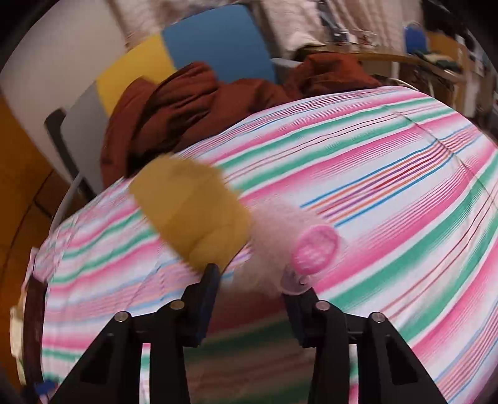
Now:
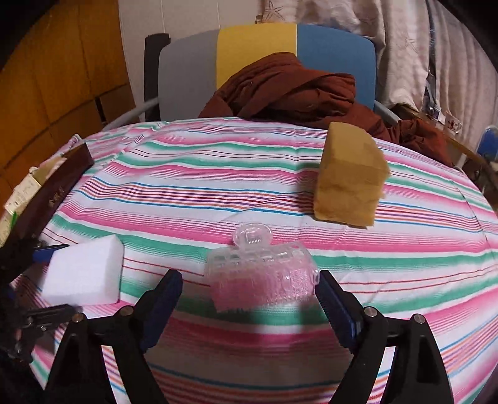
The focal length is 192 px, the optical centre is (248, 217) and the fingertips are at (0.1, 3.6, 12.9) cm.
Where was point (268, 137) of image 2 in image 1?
[132, 200]
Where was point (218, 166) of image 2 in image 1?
[105, 263]
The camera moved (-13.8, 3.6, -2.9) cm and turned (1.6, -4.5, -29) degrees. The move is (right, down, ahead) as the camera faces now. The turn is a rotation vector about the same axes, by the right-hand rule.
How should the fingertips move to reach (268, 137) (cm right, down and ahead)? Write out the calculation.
In image 1: (132, 200)
Lens distortion: too large to triangulate
Estimated depth ≈ 28.3 cm
Right of the camera ≈ 3.1 cm
Down from the camera ≈ -12.7 cm
From the fingertips = (right, down, depth) - fingertips = (3.1, -12.7, 28.3) - (0.1, 3.6, 12.9) = (3.0, -16.3, 15.4) cm
Between the fingers? no
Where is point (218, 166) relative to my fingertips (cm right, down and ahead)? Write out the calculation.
In image 1: (105, 263)
Lens distortion: too large to triangulate
Estimated depth ≈ 23.6 cm
Right of the camera ≈ -3.8 cm
Down from the camera ≈ -6.6 cm
From the fingertips = (right, down, depth) - fingertips = (-3.8, -6.6, 23.6) - (0.1, 3.6, 12.9) = (-3.9, -10.2, 10.7) cm
Between the fingers? no
